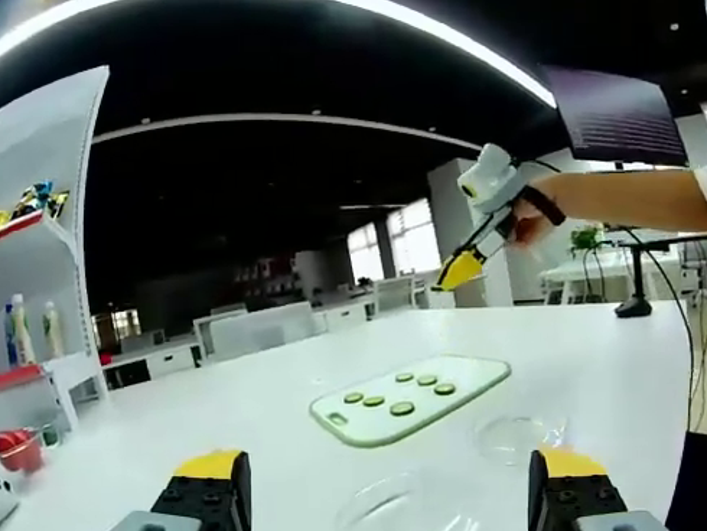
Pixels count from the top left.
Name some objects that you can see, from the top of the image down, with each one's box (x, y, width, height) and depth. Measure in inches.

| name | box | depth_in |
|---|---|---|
| green potted plant | [570, 225, 30, 33] | 96.1 |
| white cutting board | [310, 355, 201, 92] | 15.3 |
| clear plastic lid | [473, 414, 93, 58] | 10.4 |

